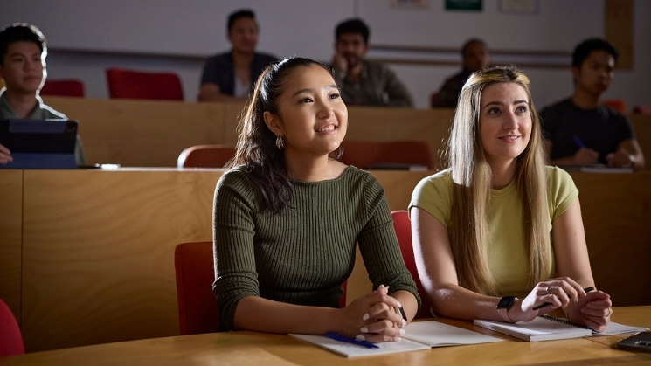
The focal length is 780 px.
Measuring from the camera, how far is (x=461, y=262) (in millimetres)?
1817

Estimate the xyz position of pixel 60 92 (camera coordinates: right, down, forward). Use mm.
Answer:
(-1613, -553, 4770)

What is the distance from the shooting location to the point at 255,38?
16.4ft

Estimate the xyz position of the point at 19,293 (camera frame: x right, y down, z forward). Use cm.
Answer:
(-84, 31, 216)

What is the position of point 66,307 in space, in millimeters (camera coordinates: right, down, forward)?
(-728, 349, 2203)

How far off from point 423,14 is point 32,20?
3.06 meters

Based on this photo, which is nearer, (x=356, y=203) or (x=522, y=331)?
(x=522, y=331)

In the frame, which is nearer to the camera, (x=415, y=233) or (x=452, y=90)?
(x=415, y=233)

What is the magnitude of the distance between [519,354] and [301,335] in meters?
0.36

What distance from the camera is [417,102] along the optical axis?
673cm

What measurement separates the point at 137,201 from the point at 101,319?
1.15 feet

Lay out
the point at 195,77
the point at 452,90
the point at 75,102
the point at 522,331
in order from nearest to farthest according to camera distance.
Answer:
the point at 522,331
the point at 75,102
the point at 452,90
the point at 195,77

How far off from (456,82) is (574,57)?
40.1 inches

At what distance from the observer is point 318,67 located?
169 cm

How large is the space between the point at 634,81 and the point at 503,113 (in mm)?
5542

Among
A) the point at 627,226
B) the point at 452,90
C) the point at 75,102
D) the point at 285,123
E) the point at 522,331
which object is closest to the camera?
the point at 522,331

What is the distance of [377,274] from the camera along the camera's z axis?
5.51ft

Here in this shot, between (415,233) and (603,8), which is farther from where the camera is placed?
(603,8)

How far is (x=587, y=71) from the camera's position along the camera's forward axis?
13.4 ft

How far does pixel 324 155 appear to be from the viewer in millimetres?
1675

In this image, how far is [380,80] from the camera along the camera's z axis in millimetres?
5156

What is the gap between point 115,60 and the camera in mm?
6059

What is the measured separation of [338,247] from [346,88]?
3.46 metres
